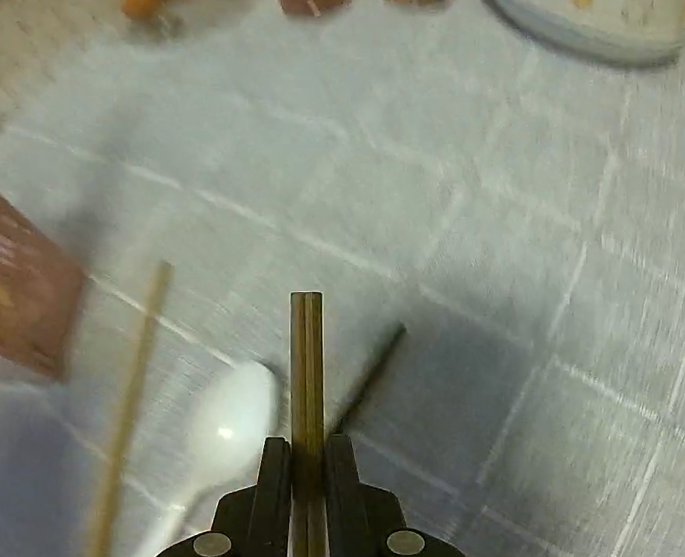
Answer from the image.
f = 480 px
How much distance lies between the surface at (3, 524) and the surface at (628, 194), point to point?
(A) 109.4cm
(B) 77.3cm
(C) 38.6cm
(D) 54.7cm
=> (C)
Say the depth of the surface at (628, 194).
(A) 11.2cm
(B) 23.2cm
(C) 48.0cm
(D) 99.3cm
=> (B)
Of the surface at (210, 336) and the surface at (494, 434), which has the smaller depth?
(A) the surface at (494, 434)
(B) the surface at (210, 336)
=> (A)
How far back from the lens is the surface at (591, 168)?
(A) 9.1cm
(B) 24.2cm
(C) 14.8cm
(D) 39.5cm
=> (B)
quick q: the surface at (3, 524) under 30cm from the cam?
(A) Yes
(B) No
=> (A)
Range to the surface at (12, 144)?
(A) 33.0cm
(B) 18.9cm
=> (A)
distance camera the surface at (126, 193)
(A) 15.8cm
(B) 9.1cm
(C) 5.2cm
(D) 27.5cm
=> (D)
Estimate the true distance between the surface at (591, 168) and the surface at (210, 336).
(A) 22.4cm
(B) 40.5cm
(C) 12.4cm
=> (A)
